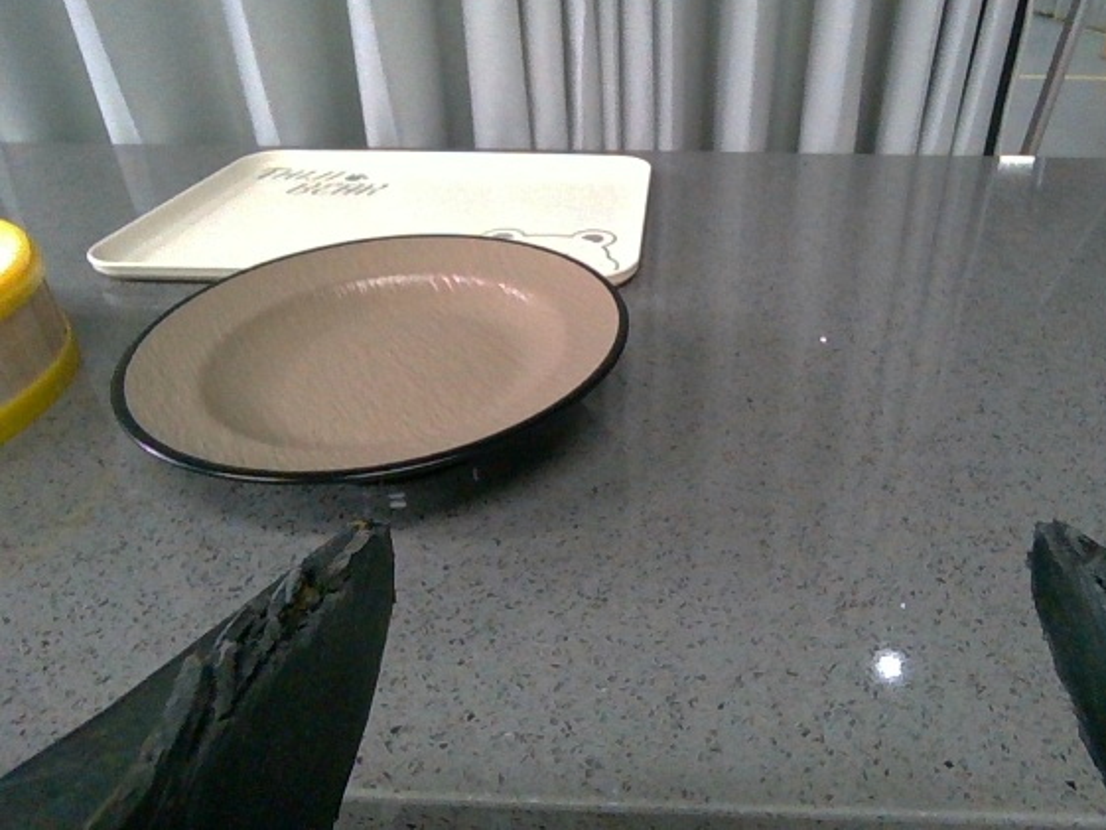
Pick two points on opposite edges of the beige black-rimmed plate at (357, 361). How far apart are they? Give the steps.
Actual size ~ 21.7 cm
Edge pixels: (112, 400), (625, 319)
Size in pixels = sqrt((625 - 112)**2 + (400 - 319)**2) = 519 px
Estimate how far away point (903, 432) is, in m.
0.38
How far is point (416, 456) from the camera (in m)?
0.29
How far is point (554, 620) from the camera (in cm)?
27.8
